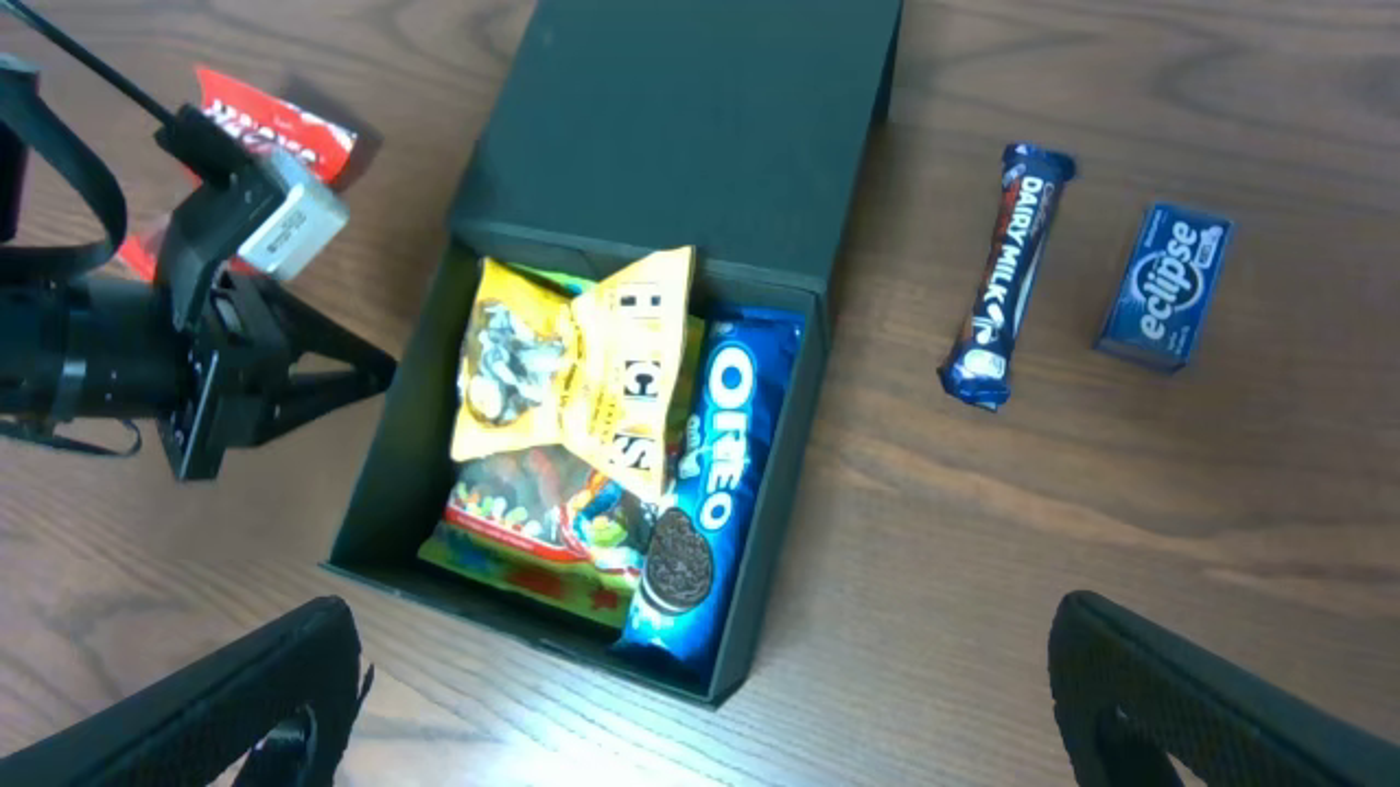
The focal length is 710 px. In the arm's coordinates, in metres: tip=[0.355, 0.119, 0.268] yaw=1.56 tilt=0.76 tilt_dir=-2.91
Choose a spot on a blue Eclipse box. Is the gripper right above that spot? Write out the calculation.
Blue Eclipse box: pixel (1153, 320)
Spot straight below the gripper: (819, 621)
Offset right in the image ≈ 0.166 m
Offset up in the image ≈ 0.137 m
Image right, in the arm's axes = (cos(yaw), sin(yaw)) = (cos(1.56), sin(1.56)) = (0.011, 1.000)
Image up, in the arm's axes = (-sin(yaw), cos(yaw)) = (-1.000, 0.011)
Move = offset right × image right + offset up × image up = 0.166 × (0.011, 1.000) + 0.137 × (-1.000, 0.011) = (-0.135, 0.168) m
Target = tip + move = (0.355, 0.119) + (-0.135, 0.168) = (0.220, 0.287) m
Distance to move = √((-0.135)² + 0.168²) = 0.216 m
Lined up (within 0.02 m)? 0.216 ≥ 0.02, so no
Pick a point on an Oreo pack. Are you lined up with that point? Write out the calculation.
Oreo pack: pixel (679, 613)
Spot straight below the gripper: (819, 621)
Offset right in the image ≈ -0.056 m
Offset up in the image ≈ 0.003 m
Image right, in the arm's axes = (cos(yaw), sin(yaw)) = (cos(1.56), sin(1.56)) = (0.011, 1.000)
Image up, in the arm's axes = (-sin(yaw), cos(yaw)) = (-1.000, 0.011)
Move = offset right × image right + offset up × image up = -0.056 × (0.011, 1.000) + 0.003 × (-1.000, 0.011) = (-0.004, -0.056) m
Target = tip + move = (0.355, 0.119) + (-0.004, -0.056) = (0.351, 0.063) m
Distance to move = √((-0.004)² + (-0.056)²) = 0.056 m
Lined up (within 0.02 m)? 0.056 ≥ 0.02, so no
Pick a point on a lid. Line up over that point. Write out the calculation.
Lid: pixel (672, 138)
Spot straight below the gripper: (819, 621)
Offset right in the image ≈ -0.055 m
Offset up in the image ≈ 0.228 m
Image right, in the arm's axes = (cos(yaw), sin(yaw)) = (cos(1.56), sin(1.56)) = (0.011, 1.000)
Image up, in the arm's axes = (-sin(yaw), cos(yaw)) = (-1.000, 0.011)
Move = offset right × image right + offset up × image up = -0.055 × (0.011, 1.000) + 0.228 × (-1.000, 0.011) = (-0.229, -0.052) m
Target = tip + move = (0.355, 0.119) + (-0.229, -0.052) = (0.126, 0.067) m
Distance to move = √((-0.229)² + (-0.052)²) = 0.235 m
Lined up before moving (within 0.02 m)? 0.235 ≥ 0.02, so no
